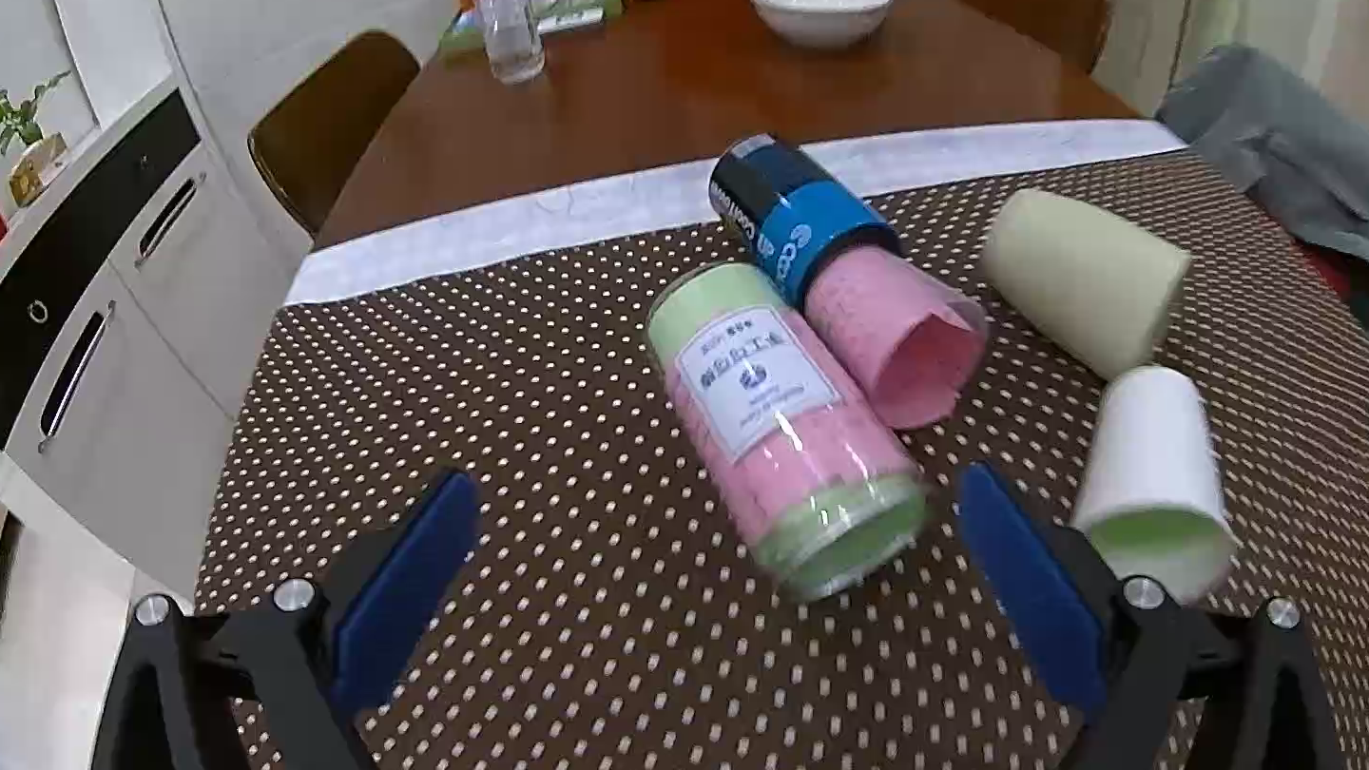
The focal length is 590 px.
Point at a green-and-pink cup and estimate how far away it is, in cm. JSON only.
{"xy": [788, 438], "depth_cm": 19.0}
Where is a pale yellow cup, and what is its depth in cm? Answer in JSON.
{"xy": [1083, 277], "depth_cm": 24.0}
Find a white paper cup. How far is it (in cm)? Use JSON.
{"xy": [1149, 476], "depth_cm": 15.9}
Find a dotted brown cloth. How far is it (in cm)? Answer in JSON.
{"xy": [560, 657], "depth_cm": 19.5}
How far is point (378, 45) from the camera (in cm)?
74.9
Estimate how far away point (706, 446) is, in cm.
21.4
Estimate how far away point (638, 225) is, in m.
0.391
